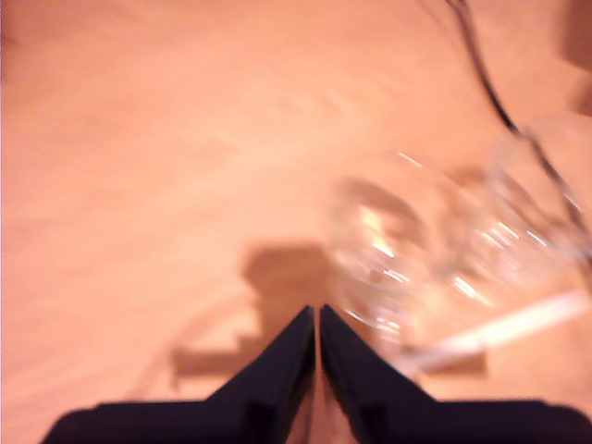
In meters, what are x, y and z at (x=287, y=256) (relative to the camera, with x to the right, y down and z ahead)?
(-0.013, 0.018, 0.291)

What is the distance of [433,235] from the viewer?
291 millimetres

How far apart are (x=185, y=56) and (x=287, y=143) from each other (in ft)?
0.40

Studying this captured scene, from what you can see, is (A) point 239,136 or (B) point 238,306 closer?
(B) point 238,306

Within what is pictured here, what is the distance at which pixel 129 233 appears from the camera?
0.992 feet

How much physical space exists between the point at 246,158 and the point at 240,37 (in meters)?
0.12

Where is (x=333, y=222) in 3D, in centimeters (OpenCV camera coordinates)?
(1.9, -0.6, 29.8)

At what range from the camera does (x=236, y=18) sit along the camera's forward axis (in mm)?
366

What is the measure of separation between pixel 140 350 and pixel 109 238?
84 millimetres

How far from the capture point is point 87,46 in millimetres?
364

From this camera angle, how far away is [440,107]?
325 millimetres

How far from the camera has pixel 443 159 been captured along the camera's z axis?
31.0 cm

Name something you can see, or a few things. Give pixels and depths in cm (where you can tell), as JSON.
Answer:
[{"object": "cable", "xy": [500, 109]}, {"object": "bare counter", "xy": [140, 166], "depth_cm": 32.1}, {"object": "pen", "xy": [517, 324], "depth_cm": 26.7}]

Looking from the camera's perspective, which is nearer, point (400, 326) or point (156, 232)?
point (400, 326)

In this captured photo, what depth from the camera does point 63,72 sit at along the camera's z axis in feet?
1.17

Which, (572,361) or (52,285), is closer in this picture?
(572,361)

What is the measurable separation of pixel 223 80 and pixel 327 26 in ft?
0.33

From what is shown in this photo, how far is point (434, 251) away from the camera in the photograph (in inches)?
11.30
